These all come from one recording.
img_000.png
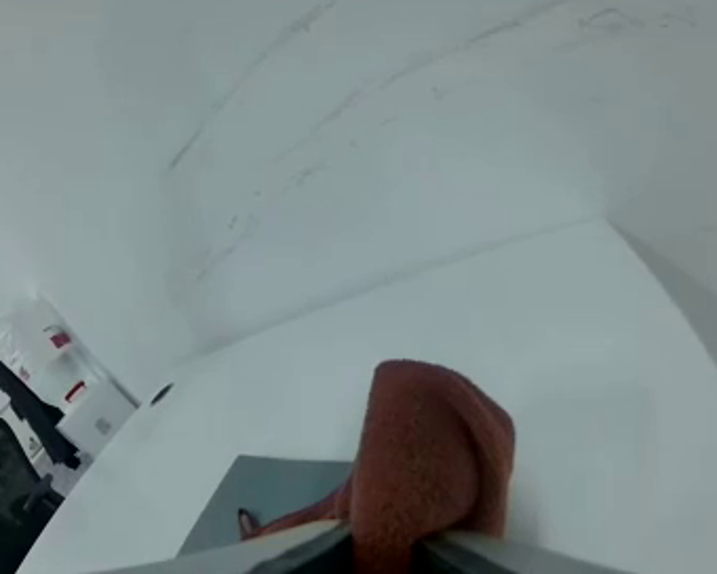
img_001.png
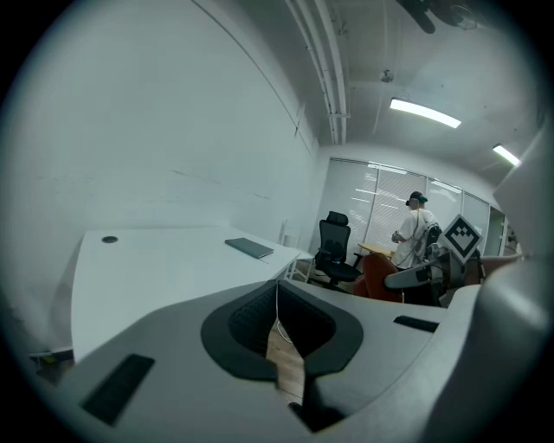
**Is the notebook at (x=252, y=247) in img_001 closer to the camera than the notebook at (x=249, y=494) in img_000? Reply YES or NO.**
NO

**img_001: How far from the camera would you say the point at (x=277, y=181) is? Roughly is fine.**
approx. 166 cm

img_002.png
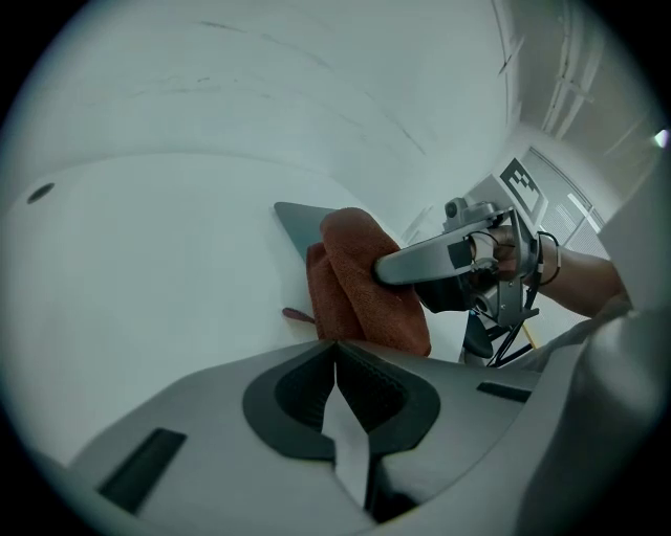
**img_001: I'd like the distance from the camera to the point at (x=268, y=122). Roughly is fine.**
approx. 121 cm

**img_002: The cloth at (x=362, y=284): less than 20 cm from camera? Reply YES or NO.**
YES

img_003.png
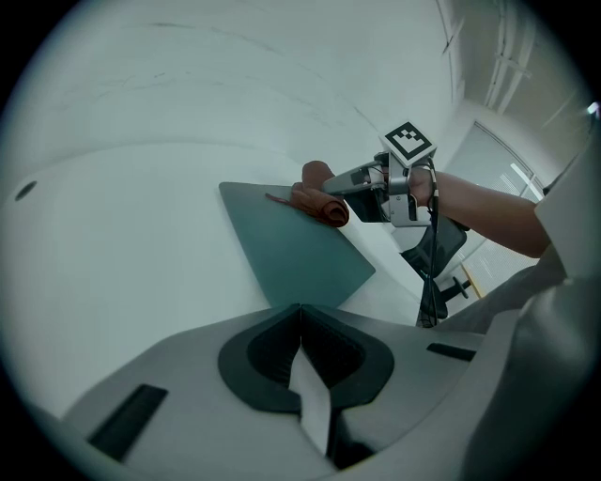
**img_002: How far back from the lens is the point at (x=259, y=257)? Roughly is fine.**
approx. 18 cm

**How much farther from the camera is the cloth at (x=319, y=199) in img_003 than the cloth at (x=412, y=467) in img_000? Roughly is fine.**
15 cm

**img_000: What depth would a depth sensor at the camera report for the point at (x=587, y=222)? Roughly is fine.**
approx. 31 cm

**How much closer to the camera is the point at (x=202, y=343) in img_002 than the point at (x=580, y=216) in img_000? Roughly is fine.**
22 cm

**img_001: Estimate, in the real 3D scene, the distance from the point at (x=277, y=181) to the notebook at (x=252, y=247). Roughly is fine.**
approx. 119 cm

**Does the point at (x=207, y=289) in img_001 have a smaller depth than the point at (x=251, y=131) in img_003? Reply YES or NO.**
YES

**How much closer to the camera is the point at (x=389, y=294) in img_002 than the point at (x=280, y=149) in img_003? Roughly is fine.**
36 cm

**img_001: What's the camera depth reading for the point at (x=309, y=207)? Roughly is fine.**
approx. 336 cm

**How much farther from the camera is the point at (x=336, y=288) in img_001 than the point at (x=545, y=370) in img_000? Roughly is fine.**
172 cm

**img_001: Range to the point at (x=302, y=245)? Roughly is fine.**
approx. 327 cm

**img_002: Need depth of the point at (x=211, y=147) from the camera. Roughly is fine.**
approx. 28 cm

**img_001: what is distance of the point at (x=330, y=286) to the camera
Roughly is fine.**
approx. 190 cm

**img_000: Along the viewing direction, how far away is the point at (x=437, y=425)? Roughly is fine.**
approx. 10 cm

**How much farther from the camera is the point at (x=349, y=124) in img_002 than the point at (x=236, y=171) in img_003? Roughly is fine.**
15 cm

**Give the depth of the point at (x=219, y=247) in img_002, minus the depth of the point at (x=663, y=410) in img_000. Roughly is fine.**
5 cm

